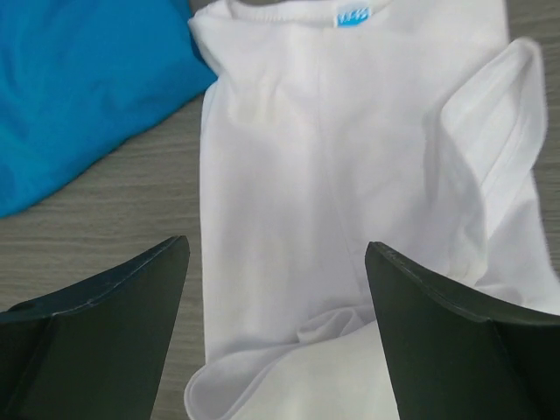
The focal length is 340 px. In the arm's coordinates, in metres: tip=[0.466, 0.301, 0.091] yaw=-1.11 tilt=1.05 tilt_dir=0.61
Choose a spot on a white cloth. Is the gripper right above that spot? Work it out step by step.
White cloth: at (391, 129)
Spot straight below the gripper: (303, 255)
Gap right in the picture ~ 0.057 m
Gap up in the picture ~ 0.078 m
Picture right, in the arm's axes = (cos(yaw), sin(yaw)) = (cos(-1.11), sin(-1.11)) = (0.445, -0.896)
Picture up, in the arm's axes = (-sin(yaw), cos(yaw)) = (0.896, 0.445)
Move = gap right * picture right + gap up * picture up = 0.057 * (0.445, -0.896) + 0.078 * (0.896, 0.445) = (0.095, -0.016) m
New position = tip + move = (0.466, 0.301) + (0.095, -0.016) = (0.561, 0.285) m
Length of the move = sqrt(0.095**2 + (-0.016)**2) = 0.096 m
Lined up (within 0.02 m)? 0.096 >= 0.02, so no
